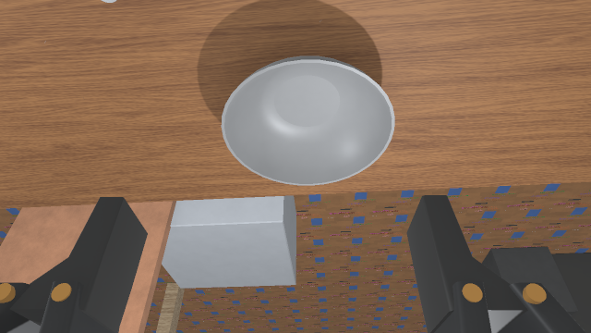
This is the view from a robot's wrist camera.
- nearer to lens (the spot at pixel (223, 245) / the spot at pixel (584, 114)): spot at pixel (584, 114)
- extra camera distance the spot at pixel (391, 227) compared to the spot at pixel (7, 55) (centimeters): 174.5
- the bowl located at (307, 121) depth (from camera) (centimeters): 42.9
